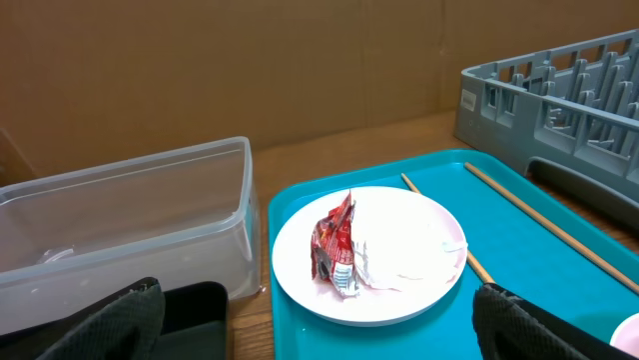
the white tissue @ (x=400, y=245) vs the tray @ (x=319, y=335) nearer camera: The tray
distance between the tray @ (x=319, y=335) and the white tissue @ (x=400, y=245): 4.8 inches
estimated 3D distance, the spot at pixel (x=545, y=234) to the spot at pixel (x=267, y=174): 14.9 inches
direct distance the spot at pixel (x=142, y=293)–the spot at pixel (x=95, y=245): 17.0 inches
